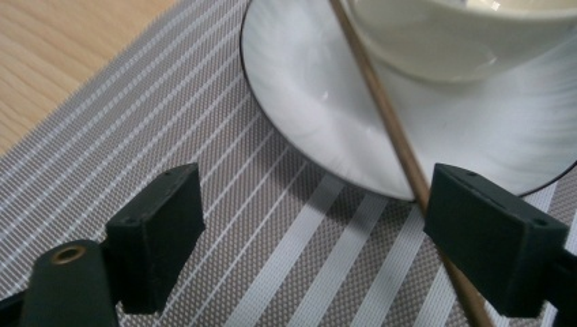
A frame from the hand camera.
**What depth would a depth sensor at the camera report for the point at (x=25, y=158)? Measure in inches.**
The point at (x=25, y=158) lies at roughly 6.3 inches from the camera.

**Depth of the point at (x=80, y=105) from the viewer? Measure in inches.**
Looking through the camera, the point at (x=80, y=105) is about 6.8 inches away.

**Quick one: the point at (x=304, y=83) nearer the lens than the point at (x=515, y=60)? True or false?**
false

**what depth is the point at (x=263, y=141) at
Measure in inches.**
From the viewpoint of this photo, the point at (x=263, y=141) is 6.4 inches away.

